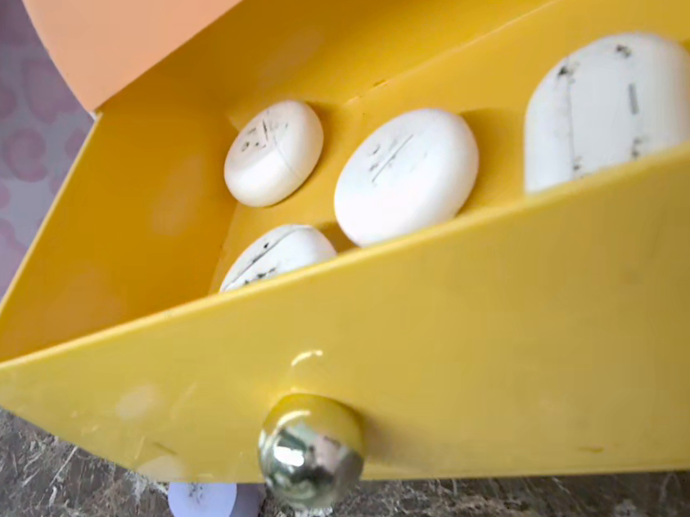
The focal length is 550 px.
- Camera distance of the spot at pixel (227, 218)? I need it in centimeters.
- approx. 25.9 centimeters
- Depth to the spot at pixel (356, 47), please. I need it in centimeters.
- approx. 23.5 centimeters
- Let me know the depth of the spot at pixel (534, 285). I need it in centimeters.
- approx. 7.7 centimeters
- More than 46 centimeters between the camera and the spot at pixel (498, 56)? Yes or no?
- no
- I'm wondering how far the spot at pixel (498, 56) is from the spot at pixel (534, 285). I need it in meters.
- approx. 0.157 meters
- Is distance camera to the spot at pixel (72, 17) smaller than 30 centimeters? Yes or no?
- yes
